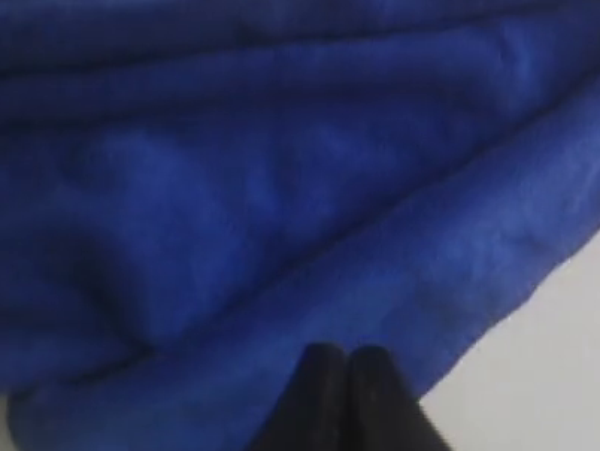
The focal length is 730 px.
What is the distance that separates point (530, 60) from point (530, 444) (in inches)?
5.33

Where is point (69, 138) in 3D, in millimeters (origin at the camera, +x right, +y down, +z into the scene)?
(-73, -28, 239)

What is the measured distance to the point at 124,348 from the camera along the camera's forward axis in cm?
24.3

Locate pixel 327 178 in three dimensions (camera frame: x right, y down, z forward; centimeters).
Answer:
(0.9, -1.6, 24.7)

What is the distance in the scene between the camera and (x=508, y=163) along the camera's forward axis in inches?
9.54

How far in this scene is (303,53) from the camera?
0.241 m

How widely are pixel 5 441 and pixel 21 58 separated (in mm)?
123

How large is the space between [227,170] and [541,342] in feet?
0.410

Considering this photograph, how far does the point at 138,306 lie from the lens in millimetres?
239

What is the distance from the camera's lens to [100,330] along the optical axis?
0.243m

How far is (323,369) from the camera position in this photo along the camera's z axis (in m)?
0.105

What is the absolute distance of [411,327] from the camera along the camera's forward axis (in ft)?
0.805

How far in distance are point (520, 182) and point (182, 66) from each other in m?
0.117

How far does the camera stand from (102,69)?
0.238 metres

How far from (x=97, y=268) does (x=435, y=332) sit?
0.368 feet

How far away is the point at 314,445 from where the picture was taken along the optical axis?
85mm

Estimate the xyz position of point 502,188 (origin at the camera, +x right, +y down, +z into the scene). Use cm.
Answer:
(6.7, -1.2, 24.1)

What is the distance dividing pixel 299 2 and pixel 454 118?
6.5 centimetres
